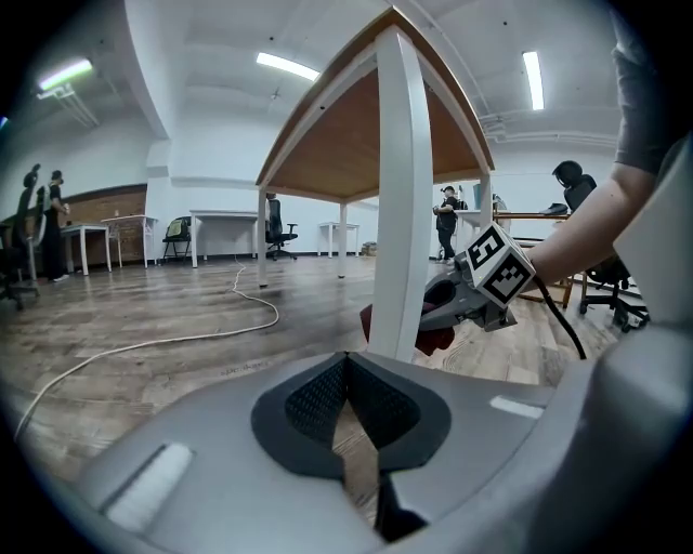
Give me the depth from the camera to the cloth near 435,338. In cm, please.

approx. 23.9 cm

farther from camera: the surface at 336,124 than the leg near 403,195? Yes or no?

yes

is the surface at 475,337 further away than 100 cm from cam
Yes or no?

no

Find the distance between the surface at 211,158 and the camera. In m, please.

approx. 2.021 m

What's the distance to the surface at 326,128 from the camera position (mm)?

approx. 440 mm

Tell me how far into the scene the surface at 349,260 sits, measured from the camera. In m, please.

approx. 3.026 m

